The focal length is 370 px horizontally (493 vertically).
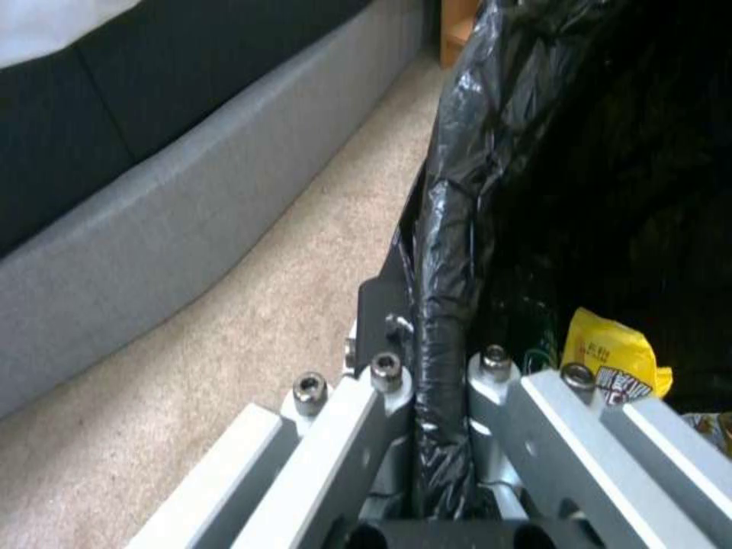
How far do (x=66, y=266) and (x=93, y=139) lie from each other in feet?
0.396

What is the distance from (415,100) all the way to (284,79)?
358mm

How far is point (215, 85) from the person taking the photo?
19.97 inches

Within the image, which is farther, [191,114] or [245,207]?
[245,207]

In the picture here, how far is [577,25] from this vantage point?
102 mm

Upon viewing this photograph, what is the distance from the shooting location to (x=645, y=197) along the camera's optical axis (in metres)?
0.209

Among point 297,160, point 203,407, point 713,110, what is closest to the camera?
point 713,110

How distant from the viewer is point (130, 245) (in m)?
0.481

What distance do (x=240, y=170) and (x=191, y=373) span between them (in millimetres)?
232

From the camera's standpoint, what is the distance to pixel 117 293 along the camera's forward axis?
1.639 ft

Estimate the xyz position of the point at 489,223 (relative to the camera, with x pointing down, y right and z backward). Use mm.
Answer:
(-12, 36, -108)

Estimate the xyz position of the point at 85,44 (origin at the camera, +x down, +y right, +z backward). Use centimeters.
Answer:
(-18.5, -29.5, -38.7)

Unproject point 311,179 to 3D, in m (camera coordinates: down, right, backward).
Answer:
(-0.141, -0.103, -0.707)

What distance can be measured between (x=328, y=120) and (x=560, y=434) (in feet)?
2.205

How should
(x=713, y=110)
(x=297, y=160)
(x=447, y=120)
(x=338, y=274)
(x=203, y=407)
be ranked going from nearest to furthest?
(x=447, y=120) → (x=713, y=110) → (x=203, y=407) → (x=338, y=274) → (x=297, y=160)

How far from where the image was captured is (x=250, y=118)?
0.543 metres

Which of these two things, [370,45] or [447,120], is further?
[370,45]

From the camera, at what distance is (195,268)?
559 mm

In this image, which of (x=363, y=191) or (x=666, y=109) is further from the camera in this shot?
(x=363, y=191)

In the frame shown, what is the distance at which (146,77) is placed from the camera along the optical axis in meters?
0.440

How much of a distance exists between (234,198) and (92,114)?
0.627 feet

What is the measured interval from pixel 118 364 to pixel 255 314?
0.664ft

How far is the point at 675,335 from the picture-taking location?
23.0 cm
